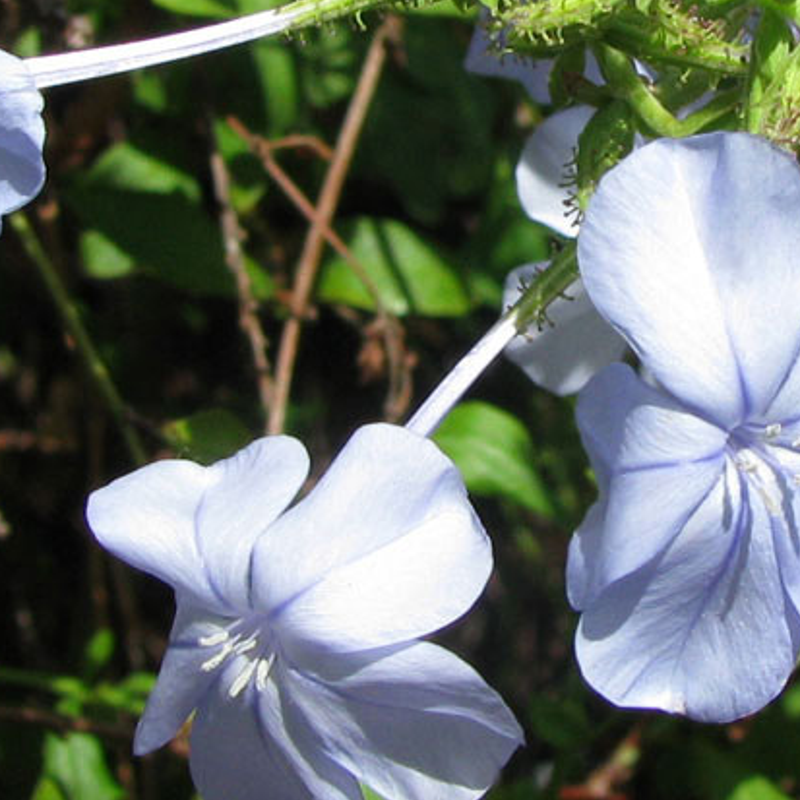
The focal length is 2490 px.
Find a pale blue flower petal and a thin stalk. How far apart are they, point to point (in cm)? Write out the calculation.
Pale blue flower petal: pixel (706, 266), depth ≈ 14.2 cm
Thin stalk: pixel (229, 31), depth ≈ 15.2 cm
Offset in the image plane ≈ 3.2 cm
Depth offset = 15.2 - 14.2 = 1.0 cm
Straight-line distance = √(offset in the image plane² + depth offset²) = √(3.2² + 1.0²) = 3.4 cm
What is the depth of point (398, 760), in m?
0.149
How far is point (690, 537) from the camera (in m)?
0.145
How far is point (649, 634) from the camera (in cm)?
14.5
